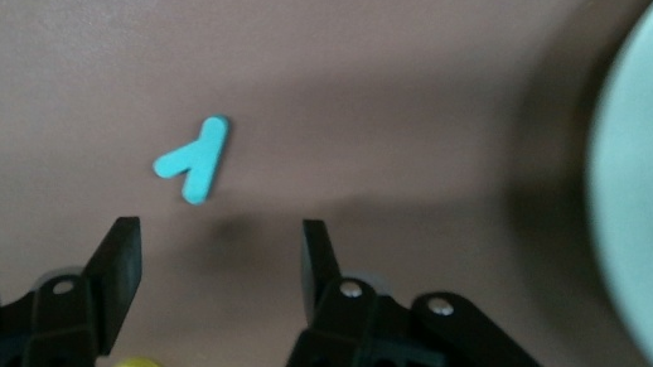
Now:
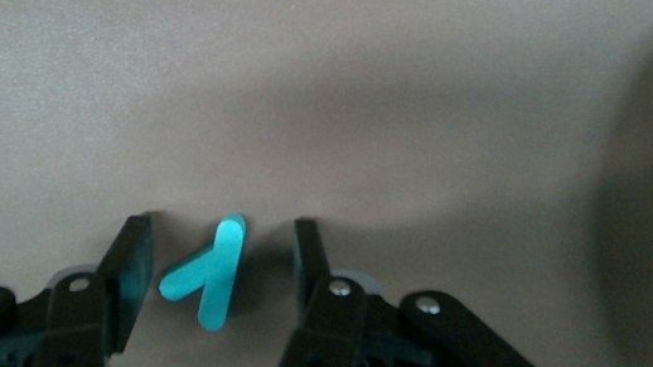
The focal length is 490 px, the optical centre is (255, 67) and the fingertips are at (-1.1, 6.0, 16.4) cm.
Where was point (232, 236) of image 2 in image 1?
[216, 130]
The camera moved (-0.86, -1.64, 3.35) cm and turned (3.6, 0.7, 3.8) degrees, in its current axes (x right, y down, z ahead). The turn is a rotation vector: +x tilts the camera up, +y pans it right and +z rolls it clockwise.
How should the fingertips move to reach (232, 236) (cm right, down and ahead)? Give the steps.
In image 1: (216, 130)
Lens distortion: small
Corrected for the turn = (216, 130) rotated by (-3.6, -0.7, -3.8) degrees = (215, 164)
Parallax in y = 164 - 236 = -72 px
Pixels from centre = 164 - 67 = 97 px
Depth = (focal length * move down - pixels from centre * move ahead) / parallax = (490 * (-1.64) - 97 * 3.35) / (-72) = (-803.6 - 324.95) / (-72) = -1128.55 / (-72) = 15.7 cm
Right of the camera = (x - centre x) * depth / focal length = (232 - 255) * 15.7 / 490 = -0.7 cm
Down from the camera = (y - centre y) * depth / focal length = (236 - 67) * 15.7 / 490 = 5.4 cm
Offset = (right, down, depth) - fingertips = (-0.7, 5.4, 15.7) - (-1.1, 6.0, 16.4) = (0.4, -0.6, -0.7) cm
Between the fingers? yes
